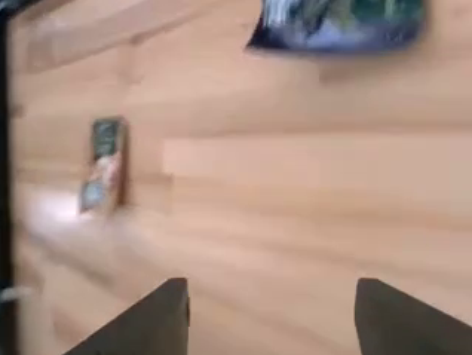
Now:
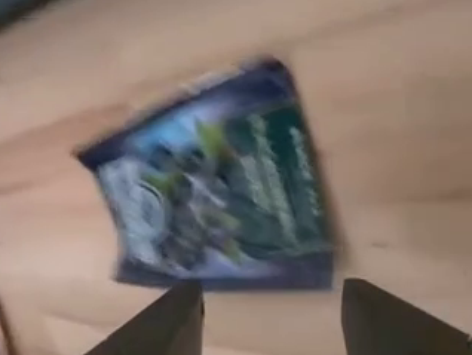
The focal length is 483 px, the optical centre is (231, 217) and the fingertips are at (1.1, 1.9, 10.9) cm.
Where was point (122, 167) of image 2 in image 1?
out of view
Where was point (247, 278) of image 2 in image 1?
[347, 47]
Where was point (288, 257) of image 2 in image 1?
[385, 25]
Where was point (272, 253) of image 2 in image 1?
[373, 22]
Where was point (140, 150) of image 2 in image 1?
out of view
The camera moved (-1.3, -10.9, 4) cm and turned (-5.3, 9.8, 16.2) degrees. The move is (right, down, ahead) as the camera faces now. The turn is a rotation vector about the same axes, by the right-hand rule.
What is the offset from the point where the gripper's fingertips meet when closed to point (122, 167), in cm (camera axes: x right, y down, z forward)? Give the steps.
Match in image 1: out of view, so can't triangulate
Depth by eye ≈ 14.5 cm
Right of the camera = (x - centre x) × depth / focal length = (122 - 231) × 14.5 / 483 = -3.3 cm
Down from the camera = (y - centre y) × depth / focal length = (167 - 217) × 14.5 / 483 = -1.5 cm
From the fingertips = (right, down, depth) - fingertips = (-3.3, -1.5, 14.5) - (1.1, 1.9, 10.9) = (-4.4, -3.4, 3.6) cm
Would closing now pinch that exact spot? no
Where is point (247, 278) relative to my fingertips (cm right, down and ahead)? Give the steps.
Match in image 1: (347, 47)
Lens distortion: small
Without the rotation = (347, 47) rotated by (5.3, -9.8, -16.2) degrees = (207, -16)
Shift in y = -16 - 278 = -294 px
Pixels from centre = -16 - 217 = -233 px
Depth = (focal length × move down - pixels from centre × move ahead) / shift = (483 × (-10.9) - (-233) × 4) / (-294) = (-5264.7 - (-932)) / (-294) = -4332.7 / (-294) = 14.7 cm
Right of the camera = (x - centre x) × depth / focal length = (247 - 231) × 14.7 / 483 = 0.5 cm
Down from the camera = (y - centre y) × depth / focal length = (278 - 217) × 14.7 / 483 = 1.9 cm
From the fingertips = (right, down, depth) - fingertips = (0.5, 1.9, 14.7) - (1.1, 1.9, 10.9) = (-0.6, 0.0, 3.8) cm
Would closing now pinch that exact spot? no
